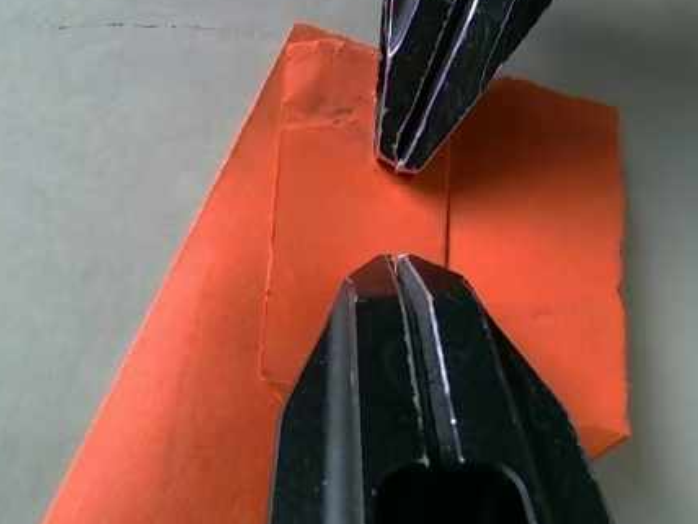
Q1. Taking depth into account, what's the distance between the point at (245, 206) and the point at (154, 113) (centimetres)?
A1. 3.1 cm

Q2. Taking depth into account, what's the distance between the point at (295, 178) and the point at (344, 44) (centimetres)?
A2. 3.8 cm

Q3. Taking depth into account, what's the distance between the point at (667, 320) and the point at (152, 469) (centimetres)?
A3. 8.9 cm

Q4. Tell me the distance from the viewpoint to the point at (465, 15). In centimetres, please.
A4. 10.7 cm

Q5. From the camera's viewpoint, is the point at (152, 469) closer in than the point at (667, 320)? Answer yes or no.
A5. Yes

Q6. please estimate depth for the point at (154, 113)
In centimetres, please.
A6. 12.5 cm

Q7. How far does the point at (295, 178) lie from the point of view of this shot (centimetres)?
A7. 11.5 cm

